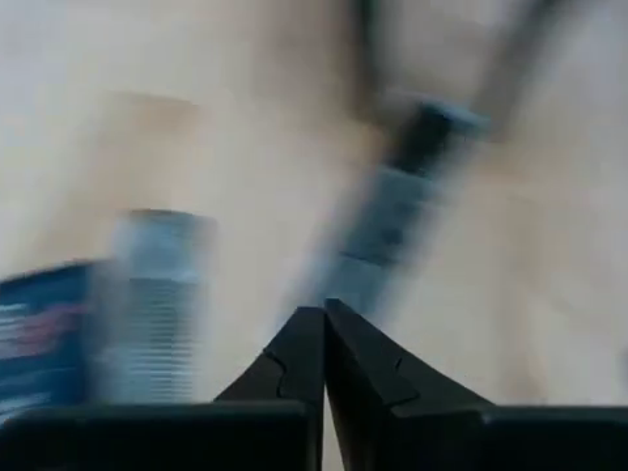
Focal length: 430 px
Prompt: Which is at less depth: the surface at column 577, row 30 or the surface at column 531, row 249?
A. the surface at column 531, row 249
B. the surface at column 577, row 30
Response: A.

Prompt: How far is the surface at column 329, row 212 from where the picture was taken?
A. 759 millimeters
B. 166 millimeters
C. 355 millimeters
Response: B.

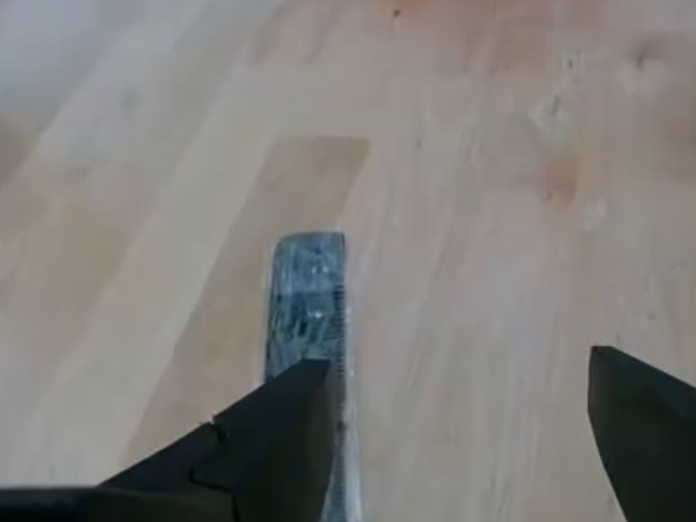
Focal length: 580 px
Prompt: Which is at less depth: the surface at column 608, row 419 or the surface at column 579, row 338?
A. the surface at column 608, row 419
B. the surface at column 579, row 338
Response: A.

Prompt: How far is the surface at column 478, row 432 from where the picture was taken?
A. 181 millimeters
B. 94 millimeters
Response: A.

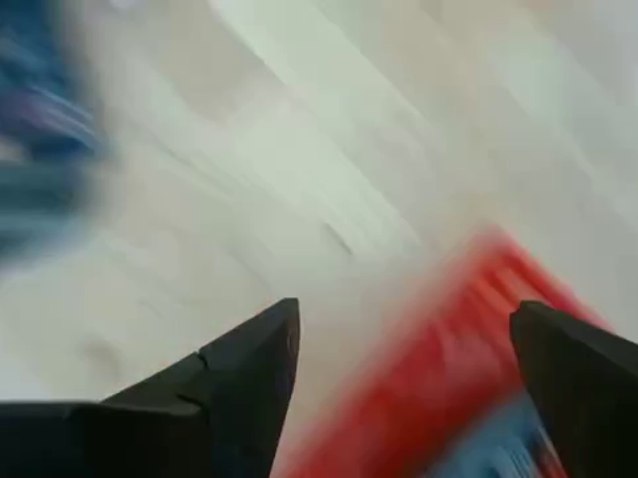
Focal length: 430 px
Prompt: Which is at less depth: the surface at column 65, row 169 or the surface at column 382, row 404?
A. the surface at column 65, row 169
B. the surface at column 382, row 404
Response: B.

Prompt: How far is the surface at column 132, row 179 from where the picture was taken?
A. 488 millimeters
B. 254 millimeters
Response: B.

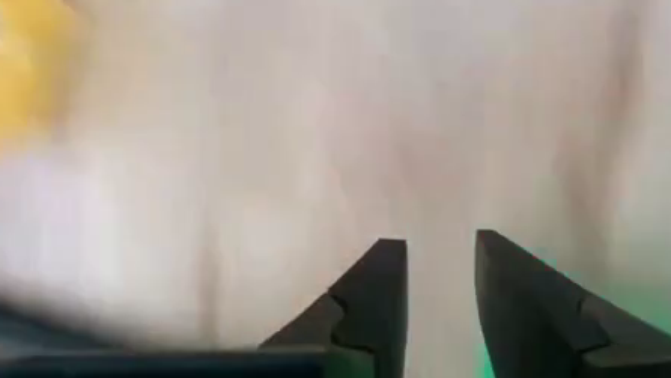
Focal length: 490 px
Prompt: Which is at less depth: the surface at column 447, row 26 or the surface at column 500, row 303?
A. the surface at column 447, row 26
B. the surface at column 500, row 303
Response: B.

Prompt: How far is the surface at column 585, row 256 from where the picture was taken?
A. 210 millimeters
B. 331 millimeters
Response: A.

